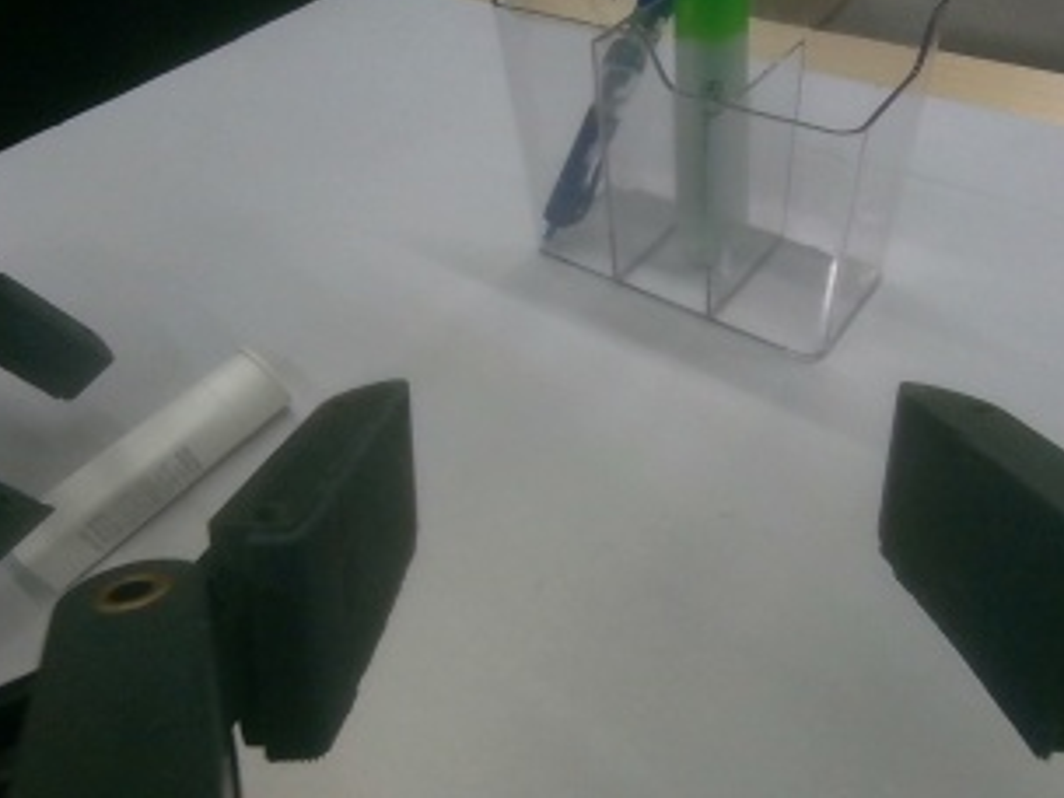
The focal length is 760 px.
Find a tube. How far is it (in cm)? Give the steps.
Position in the image: (155, 467)
Edge pixels: (116, 439), (169, 505)
Apparent size = √((169 - 116)² + (505 - 439)²) = 85 px
True size ≈ 2.6 cm
Depth = focal length × true size / apparent size = 760 × 2.6 / 85 = 23.2 cm
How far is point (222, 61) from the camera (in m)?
0.484
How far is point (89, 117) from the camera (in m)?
0.446
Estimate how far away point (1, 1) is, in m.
0.819
